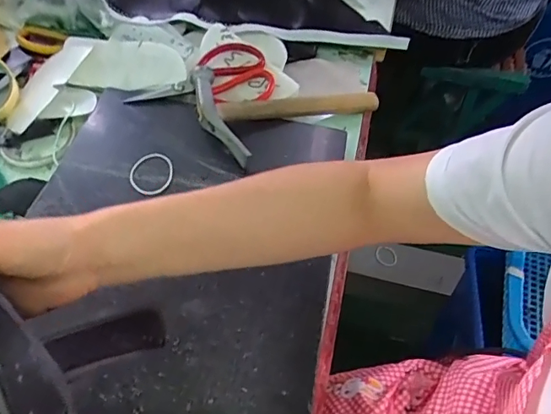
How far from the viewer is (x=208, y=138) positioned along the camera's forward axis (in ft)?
1.829

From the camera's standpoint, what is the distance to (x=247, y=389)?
15.44 inches

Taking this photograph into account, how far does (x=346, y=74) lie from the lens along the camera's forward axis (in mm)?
692

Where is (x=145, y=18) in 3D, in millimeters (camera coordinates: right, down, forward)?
(-177, -257, 674)

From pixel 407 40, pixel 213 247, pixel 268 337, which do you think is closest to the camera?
pixel 213 247

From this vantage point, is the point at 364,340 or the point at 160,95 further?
the point at 364,340

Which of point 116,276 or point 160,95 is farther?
point 160,95

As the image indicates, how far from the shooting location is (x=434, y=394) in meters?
0.490

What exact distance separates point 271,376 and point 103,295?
150 millimetres

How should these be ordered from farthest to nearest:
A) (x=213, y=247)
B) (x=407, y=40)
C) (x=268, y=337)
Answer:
(x=407, y=40) > (x=268, y=337) > (x=213, y=247)

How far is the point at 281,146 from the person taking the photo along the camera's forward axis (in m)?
0.577

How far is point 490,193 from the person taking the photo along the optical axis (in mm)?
289

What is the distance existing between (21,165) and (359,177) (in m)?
0.386

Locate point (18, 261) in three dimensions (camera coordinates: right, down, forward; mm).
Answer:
(-144, 31, 278)

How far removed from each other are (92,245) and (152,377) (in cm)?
14.0

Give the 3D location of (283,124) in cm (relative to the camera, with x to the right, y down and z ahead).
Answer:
(1.0, -9.7, 58.4)

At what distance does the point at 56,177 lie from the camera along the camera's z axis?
51.5cm

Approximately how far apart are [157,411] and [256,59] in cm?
43.2

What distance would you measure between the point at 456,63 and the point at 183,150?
654 millimetres

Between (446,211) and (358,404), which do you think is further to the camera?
(358,404)

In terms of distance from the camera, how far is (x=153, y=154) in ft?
1.778

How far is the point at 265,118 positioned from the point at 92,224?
0.313m

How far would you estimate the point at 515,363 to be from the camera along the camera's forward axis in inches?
17.68
